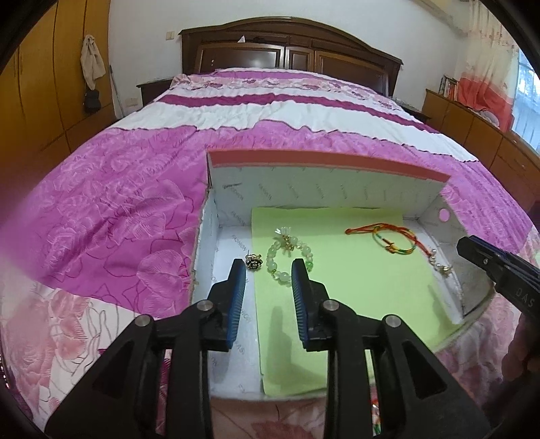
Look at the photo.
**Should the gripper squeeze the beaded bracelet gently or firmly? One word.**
Gently

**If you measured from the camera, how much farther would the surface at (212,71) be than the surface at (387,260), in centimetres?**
117.6 cm.

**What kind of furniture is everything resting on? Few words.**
A bed with a floral cover

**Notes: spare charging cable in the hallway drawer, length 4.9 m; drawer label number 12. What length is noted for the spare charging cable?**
4.9 m

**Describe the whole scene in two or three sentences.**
An open white container with a pale green panel inside sits on a bed with a purple and pink floral cover. It holds a pale green beaded bracelet, a red cord with a ring-shaped piece, and a few small trinkets. Dark gripper fingers reach in from the bottom of the view, and a wooden headboard stands at the back.

